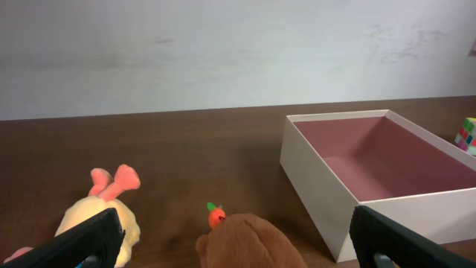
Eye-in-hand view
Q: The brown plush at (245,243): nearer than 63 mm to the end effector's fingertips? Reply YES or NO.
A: NO.
